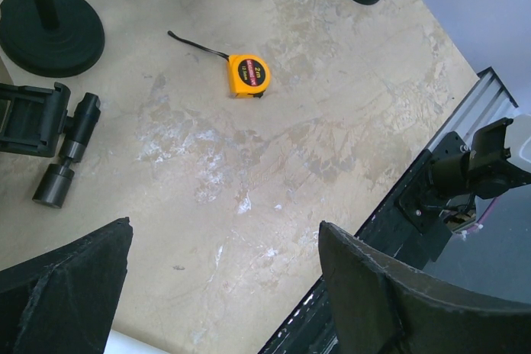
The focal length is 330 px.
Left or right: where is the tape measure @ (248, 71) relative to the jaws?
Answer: right
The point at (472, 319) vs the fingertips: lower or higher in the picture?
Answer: lower
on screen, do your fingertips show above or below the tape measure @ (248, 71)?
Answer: below
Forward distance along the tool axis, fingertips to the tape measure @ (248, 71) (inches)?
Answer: 12.3
